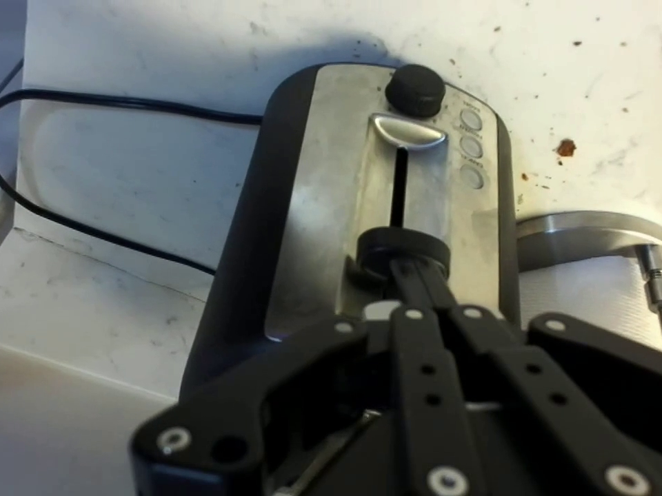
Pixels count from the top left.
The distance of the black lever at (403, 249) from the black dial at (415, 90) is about 95 mm.
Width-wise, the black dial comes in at 26 mm.
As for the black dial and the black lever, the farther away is the black dial.
